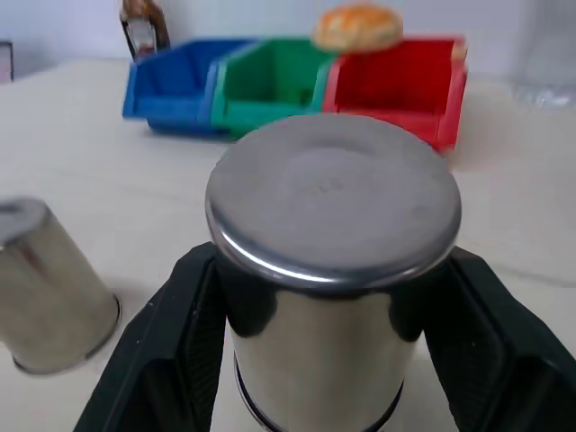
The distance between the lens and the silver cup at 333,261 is 6.0 cm.
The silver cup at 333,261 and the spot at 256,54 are 40.7 cm apart.
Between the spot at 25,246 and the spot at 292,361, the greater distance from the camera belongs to the spot at 25,246.
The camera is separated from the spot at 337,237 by 6.3 cm.
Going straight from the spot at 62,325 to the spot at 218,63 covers 29.6 cm.
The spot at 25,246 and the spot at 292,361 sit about 13.3 cm from each other.
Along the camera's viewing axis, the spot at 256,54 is 41.4 cm out.
